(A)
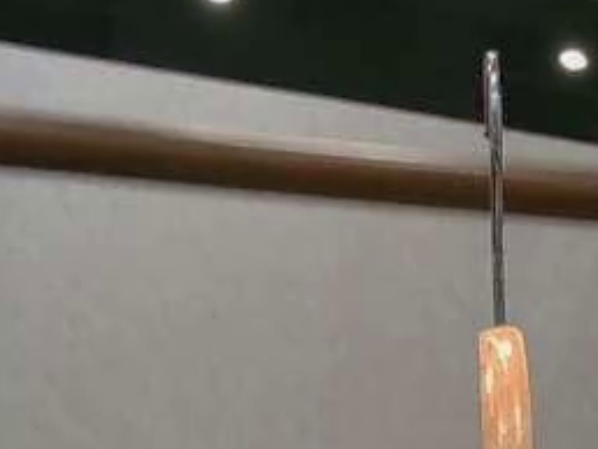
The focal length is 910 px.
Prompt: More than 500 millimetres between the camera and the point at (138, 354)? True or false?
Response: true

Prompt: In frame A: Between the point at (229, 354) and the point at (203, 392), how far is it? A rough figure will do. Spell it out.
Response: forty-seven millimetres

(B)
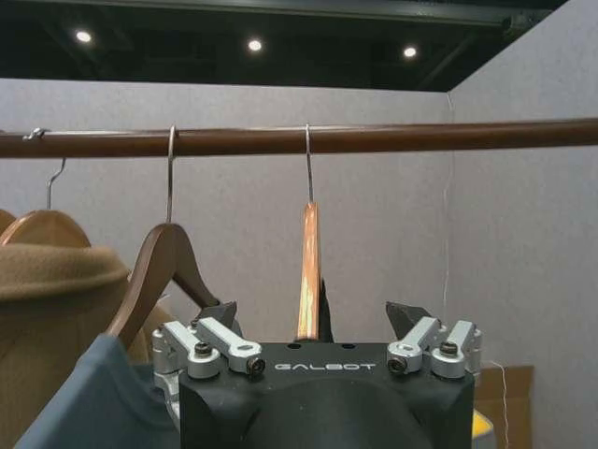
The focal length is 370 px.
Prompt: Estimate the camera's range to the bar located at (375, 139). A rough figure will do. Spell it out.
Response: three hundred forty-seven millimetres

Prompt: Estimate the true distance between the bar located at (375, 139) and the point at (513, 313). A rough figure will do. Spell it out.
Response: one thousand seven millimetres

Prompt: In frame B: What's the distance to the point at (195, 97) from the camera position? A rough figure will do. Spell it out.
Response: one thousand five hundred seventy-seven millimetres

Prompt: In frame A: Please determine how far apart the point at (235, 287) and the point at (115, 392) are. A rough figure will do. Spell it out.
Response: one hundred sixty-four millimetres

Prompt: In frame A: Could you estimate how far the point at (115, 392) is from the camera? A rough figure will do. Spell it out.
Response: nine hundred sixty-seven millimetres

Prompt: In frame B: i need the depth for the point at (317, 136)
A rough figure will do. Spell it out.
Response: three hundred forty-seven millimetres

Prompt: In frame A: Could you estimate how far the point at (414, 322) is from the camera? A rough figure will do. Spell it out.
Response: one thousand twenty-four millimetres

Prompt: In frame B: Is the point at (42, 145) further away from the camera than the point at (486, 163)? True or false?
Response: false

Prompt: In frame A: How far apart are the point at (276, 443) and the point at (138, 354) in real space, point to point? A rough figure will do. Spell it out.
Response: one hundred seventy millimetres

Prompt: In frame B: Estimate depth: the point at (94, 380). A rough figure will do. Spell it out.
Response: two hundred thirteen millimetres

